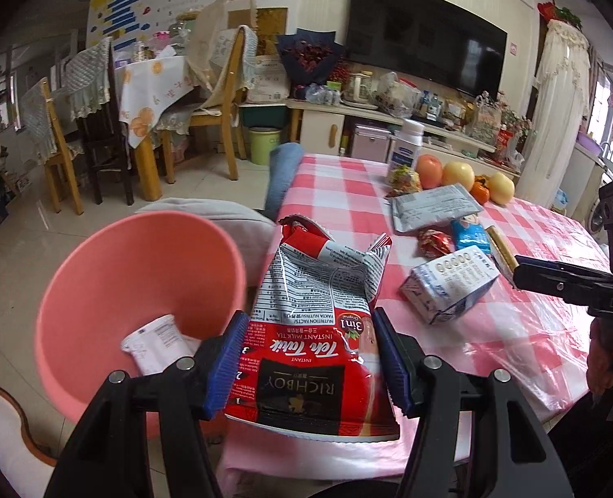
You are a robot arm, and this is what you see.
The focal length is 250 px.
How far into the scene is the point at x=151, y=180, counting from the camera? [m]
Approx. 1.125 m
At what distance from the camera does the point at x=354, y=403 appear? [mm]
Approx. 77 mm
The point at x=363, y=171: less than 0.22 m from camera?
No
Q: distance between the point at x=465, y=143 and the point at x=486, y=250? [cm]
Approx. 152.1 cm
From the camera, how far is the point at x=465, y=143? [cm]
Approx. 136.0 cm
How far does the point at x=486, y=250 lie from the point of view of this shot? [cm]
Approx. 31.0 cm
